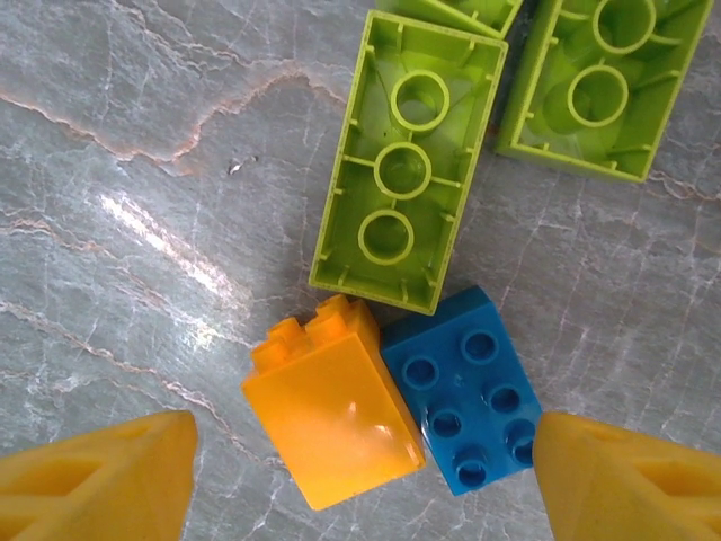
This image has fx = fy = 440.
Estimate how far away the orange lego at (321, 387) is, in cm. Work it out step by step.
True size ≈ 4.7 cm
Edge pixels: (293, 318), (363, 490)
Size in the image = sqrt((363 - 293)^2 + (490 - 318)^2) = 186 px
Depth = focal length * true size / size in the image = 440 * 4.7 / 186 = 11.1 cm
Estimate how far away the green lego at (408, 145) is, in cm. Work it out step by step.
True size ≈ 6.3 cm
Edge pixels: (370, 298), (439, 26)
Size in the image = sqrt((439 - 370)^2 + (298 - 26)^2) = 281 px
Depth = focal length * true size / size in the image = 440 * 6.3 / 281 = 9.9 cm
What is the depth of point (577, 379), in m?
0.133
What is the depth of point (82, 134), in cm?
12.6
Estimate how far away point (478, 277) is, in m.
0.128
